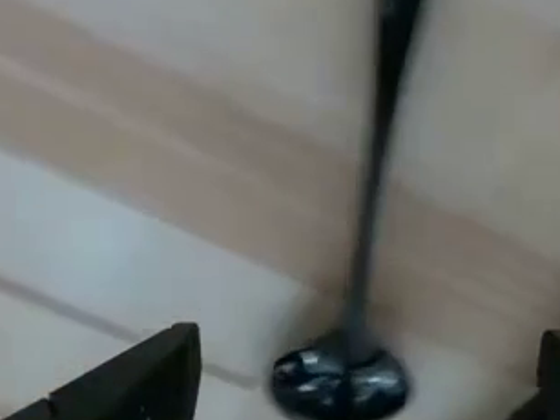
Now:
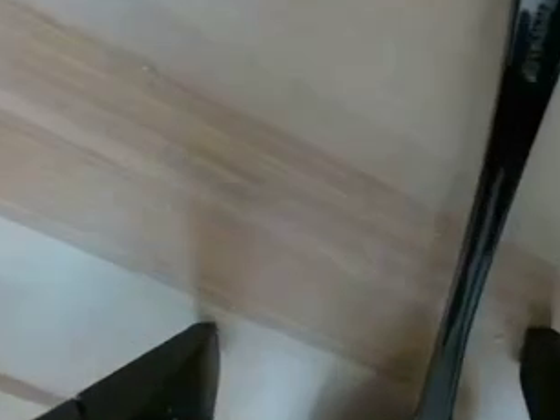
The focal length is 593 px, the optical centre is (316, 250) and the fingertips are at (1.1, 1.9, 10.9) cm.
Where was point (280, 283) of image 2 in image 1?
[237, 217]
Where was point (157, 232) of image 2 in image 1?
[140, 173]
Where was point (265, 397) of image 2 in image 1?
[236, 315]
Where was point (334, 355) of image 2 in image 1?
[283, 274]
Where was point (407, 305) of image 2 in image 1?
[332, 235]
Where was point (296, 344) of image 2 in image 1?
[254, 266]
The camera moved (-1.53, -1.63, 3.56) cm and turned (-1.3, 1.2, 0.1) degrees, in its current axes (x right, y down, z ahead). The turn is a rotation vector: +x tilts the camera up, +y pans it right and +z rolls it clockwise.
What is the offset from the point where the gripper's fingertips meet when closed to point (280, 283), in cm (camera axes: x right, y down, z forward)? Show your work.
Same point in image 1: (237, 217)
Lens distortion: small
Corrected for the turn = (237, 217) rotated by (1.3, -1.2, -0.1) degrees = (224, 204)
Parallax in y = 204 − 283 = -79 px
Pixels from centre = 204 − 250 = -46 px
Depth = (focal length × move down − pixels from centre × move ahead) / parallax = (593 × (-1.63) − (-46) × 3.56) / (-79) = (-966.59 − (-163.76)) / (-79) = -802.83 / (-79) = 10.2 cm
Right of the camera = (x − centre x) × depth / focal length = (280 − 316) × 10.2 / 593 = -0.6 cm
Down from the camera = (y − centre y) × depth / focal length = (283 − 250) × 10.2 / 593 = 0.6 cm
From the fingertips = (right, down, depth) − fingertips = (-0.6, 0.6, 10.2) − (1.1, 1.9, 10.9) = (-1.7, -1.3, -0.7) cm
Would the fingertips close on that exact spot? maybe
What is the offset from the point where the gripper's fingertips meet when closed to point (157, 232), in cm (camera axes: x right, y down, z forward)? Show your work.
Same point in image 1: (140, 173)
Lens distortion: small
Corrected for the turn = (140, 173) rotated by (1.3, -1.2, -0.1) degrees = (126, 159)
Parallax in y = 159 − 232 = -73 px
Pixels from centre = 159 − 250 = -91 px
Depth = (focal length × move down − pixels from centre × move ahead) / parallax = (593 × (-1.63) − (-91) × 3.56) / (-73) = (-966.59 − (-323.96)) / (-73) = -642.63 / (-73) = 8.8 cm
Right of the camera = (x − centre x) × depth / focal length = (157 − 316) × 8.8 / 593 = -2.4 cm
Down from the camera = (y − centre y) × depth / focal length = (232 − 250) × 8.8 / 593 = -0.3 cm
From the fingertips = (right, down, depth) − fingertips = (-2.4, -0.3, 8.8) − (1.1, 1.9, 10.9) = (-3.5, -2.2, -2.1) cm
Would the fingertips close on that exact spot? no
